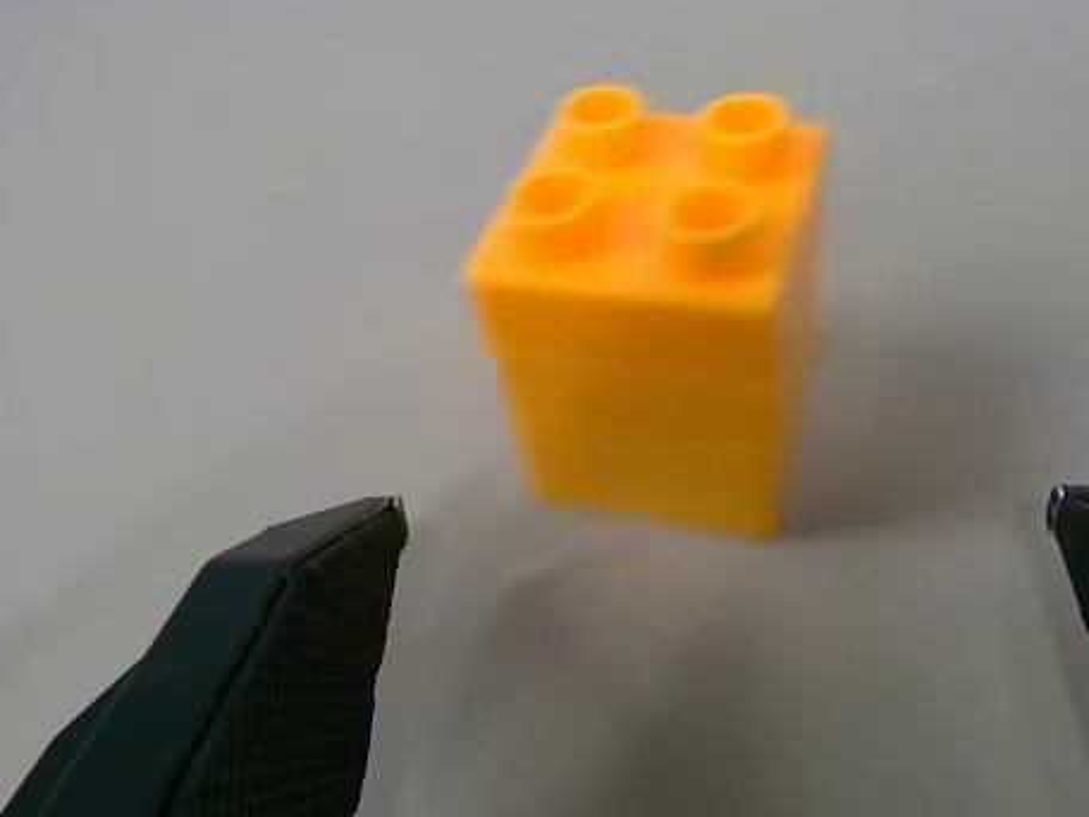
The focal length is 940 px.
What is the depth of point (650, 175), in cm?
9.7
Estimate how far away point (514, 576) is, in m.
0.108
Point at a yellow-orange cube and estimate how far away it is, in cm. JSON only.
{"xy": [650, 306], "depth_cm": 8.7}
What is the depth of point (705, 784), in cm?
9.3
